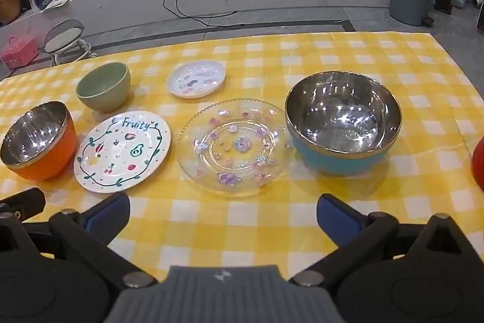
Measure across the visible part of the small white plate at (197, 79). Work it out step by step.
Actual size: about 9.9 cm
Opposite edges: (167, 86), (225, 72)
Size in the image = sqrt((225 - 167)^2 + (86 - 72)^2) = 60 px
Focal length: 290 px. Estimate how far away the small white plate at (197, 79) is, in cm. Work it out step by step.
Distance from the camera = focal length * actual size / size in the image = 290 * 9.9 / 60 = 47.9 cm
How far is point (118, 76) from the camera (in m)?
0.474
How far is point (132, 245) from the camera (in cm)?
28.6
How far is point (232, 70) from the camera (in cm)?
48.9
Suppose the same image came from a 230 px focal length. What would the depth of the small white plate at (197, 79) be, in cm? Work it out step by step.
Distance from the camera = focal length * actual size / size in the image = 230 * 9.9 / 60 = 38.0 cm
